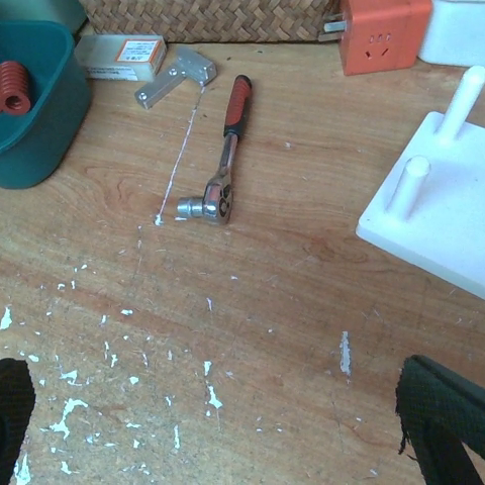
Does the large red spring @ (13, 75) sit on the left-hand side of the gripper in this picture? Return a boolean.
True
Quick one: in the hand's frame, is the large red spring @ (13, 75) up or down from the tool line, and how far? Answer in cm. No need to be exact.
Up by 4 cm.
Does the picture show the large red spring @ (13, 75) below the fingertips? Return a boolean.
False.
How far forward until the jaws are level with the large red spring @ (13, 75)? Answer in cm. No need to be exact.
36 cm.
